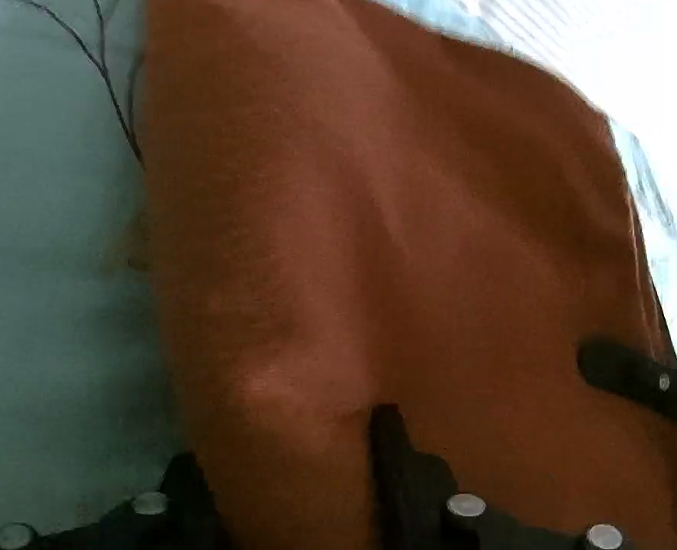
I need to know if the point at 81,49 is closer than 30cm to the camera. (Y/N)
Y.

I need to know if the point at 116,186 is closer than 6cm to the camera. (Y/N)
N.

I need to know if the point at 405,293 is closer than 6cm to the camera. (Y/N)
N.

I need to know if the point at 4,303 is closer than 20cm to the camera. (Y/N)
Y.

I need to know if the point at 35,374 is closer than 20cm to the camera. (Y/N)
Y.

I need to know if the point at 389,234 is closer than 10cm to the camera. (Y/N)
N.

